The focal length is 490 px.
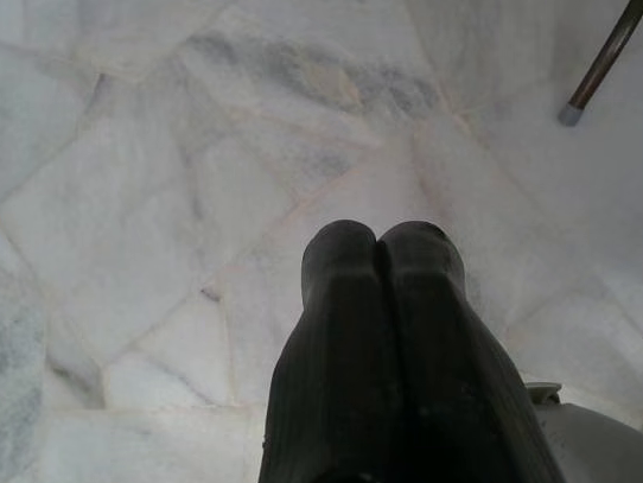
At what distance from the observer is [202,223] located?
0.692m

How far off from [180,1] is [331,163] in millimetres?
345

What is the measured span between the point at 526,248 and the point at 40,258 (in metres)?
0.699

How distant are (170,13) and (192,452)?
2.099 feet

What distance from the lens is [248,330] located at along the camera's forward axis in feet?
2.207

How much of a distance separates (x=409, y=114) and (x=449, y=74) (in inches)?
3.01

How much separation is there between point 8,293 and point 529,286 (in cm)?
75.2

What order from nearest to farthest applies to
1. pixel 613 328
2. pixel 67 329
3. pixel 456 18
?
pixel 613 328 → pixel 456 18 → pixel 67 329

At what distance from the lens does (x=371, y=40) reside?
0.659 m

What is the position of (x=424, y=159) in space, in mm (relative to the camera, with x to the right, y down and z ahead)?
(138, -110, 638)

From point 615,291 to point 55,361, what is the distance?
0.781 m

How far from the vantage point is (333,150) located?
66.1cm

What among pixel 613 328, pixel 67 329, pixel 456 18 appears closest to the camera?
pixel 613 328

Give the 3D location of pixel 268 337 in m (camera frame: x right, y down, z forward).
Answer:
(-0.072, 0.132, 0.667)

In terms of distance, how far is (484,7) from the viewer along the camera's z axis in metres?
0.635

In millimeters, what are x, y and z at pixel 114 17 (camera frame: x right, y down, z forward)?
(-319, -347, 738)

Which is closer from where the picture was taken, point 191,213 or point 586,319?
point 586,319

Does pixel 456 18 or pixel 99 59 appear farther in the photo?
pixel 99 59

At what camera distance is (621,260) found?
58.8 centimetres

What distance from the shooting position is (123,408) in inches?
27.61

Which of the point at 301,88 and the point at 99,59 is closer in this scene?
the point at 301,88

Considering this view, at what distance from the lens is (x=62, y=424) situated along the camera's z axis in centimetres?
71.8

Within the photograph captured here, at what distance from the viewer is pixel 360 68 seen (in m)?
0.660
